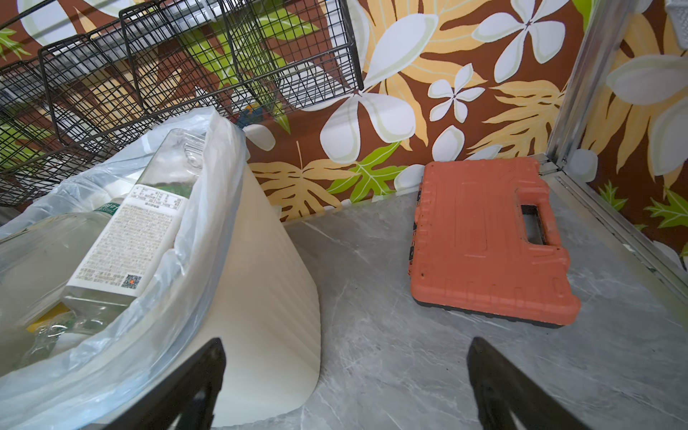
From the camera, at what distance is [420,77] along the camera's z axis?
0.41m

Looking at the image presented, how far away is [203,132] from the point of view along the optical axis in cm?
26.0

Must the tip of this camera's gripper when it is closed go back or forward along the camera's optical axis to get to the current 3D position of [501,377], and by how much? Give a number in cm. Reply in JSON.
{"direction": "back", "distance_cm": 2.2}

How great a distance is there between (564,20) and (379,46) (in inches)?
11.08

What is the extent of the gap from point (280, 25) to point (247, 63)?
0.07 metres

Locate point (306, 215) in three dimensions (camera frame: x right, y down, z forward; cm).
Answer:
(-8.9, 0.2, 60.5)

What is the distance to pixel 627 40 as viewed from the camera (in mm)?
353

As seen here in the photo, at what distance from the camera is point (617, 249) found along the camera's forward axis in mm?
347

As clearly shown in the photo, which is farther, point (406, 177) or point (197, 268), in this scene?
point (406, 177)

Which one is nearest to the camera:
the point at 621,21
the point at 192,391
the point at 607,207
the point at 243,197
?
the point at 192,391

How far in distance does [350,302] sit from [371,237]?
0.13 metres

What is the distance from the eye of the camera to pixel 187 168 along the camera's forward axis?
0.25m

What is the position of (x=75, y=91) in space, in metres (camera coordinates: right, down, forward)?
(-0.432, -0.184, 0.388)

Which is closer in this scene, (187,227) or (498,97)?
(187,227)

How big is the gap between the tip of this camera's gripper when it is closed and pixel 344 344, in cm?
30.4

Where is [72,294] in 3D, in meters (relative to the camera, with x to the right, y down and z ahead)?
(-0.178, 0.049, 0.158)

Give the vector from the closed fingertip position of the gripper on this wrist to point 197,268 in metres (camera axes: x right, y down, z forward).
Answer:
(-0.085, -0.021, 0.044)

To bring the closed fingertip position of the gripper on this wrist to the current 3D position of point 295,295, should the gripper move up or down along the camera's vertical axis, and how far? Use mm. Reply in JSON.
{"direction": "down", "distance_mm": 46}

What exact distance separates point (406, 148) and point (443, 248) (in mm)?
222

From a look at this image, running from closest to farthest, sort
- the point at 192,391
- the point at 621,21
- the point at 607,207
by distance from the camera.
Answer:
the point at 192,391 < the point at 621,21 < the point at 607,207

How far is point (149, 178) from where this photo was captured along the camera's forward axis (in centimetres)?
20.9

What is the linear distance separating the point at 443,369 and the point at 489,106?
1.388ft

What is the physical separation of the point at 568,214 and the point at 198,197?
1.726 ft

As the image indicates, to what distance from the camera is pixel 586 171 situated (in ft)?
1.55

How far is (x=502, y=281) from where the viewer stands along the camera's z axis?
309mm

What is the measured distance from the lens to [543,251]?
1.034 ft

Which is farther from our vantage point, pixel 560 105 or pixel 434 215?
pixel 560 105
